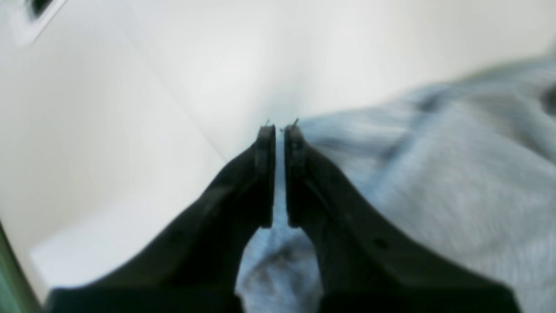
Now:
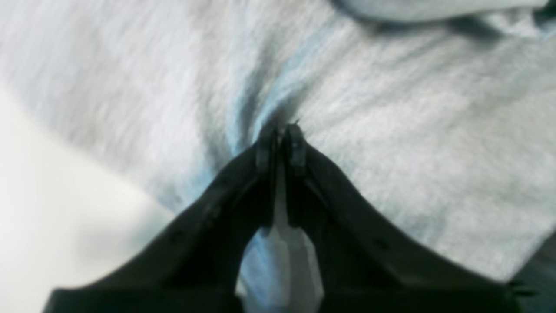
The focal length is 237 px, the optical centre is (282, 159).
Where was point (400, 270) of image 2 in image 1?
on the gripper
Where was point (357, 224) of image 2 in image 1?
on the gripper
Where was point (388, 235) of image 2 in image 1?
on the gripper
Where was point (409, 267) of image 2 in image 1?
on the gripper
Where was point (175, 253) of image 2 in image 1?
on the gripper
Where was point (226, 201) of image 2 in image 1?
on the gripper
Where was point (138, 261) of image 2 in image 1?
on the gripper
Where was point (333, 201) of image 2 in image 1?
on the gripper
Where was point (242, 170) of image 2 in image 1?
on the gripper
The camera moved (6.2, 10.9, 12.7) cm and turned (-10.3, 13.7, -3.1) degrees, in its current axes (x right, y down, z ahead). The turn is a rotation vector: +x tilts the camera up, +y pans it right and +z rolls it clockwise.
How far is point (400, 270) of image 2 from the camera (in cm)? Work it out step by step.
In image 1: it moves with the camera, so can't triangulate
Depth ≈ 5.0 cm
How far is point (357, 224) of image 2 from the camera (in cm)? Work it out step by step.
In image 1: it moves with the camera, so can't triangulate
Depth ≈ 6.3 cm
